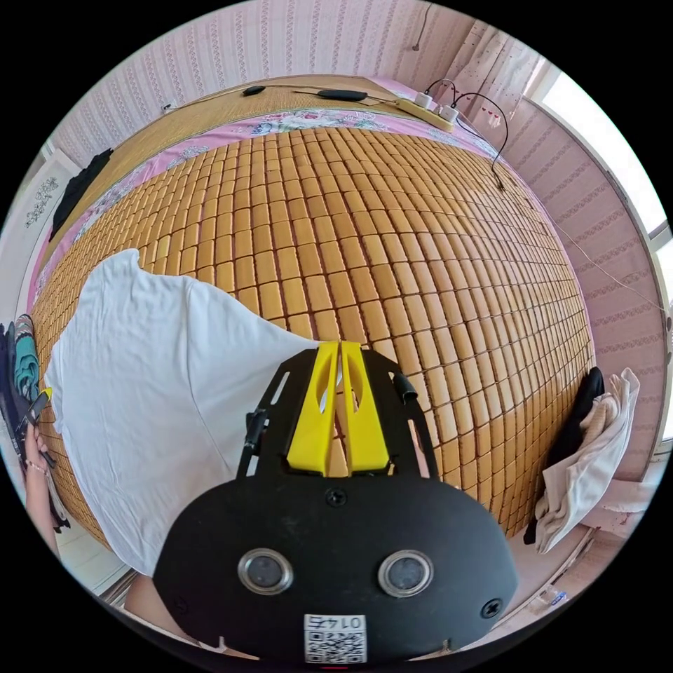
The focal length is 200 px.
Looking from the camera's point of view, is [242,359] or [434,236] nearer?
[242,359]

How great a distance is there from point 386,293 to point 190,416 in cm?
23.3

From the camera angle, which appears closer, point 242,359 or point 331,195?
point 242,359

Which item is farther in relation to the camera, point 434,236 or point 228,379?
point 434,236

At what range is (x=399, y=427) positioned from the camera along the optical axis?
0.067m

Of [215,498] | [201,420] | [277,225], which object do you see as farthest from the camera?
[277,225]

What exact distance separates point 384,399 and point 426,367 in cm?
12.3

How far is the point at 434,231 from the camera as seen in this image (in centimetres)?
20.9

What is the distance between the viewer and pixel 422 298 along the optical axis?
0.194 meters

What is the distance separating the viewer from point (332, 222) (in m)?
0.202

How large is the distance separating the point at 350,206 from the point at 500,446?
1.147ft

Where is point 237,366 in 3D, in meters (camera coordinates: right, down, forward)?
(-0.093, 0.023, 0.168)

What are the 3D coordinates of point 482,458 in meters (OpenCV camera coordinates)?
(0.170, 0.136, 0.167)

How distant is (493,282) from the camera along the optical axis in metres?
0.206

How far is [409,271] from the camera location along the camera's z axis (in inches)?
7.69

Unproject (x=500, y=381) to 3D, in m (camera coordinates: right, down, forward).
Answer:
(0.196, 0.048, 0.185)

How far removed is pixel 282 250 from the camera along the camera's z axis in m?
0.190

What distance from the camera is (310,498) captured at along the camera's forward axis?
43 millimetres

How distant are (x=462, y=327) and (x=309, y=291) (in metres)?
0.168

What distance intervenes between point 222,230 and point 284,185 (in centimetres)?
10.2

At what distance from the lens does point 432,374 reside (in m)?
0.180

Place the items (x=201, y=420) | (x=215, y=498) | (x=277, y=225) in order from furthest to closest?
(x=277, y=225)
(x=201, y=420)
(x=215, y=498)

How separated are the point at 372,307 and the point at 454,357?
10.2 centimetres
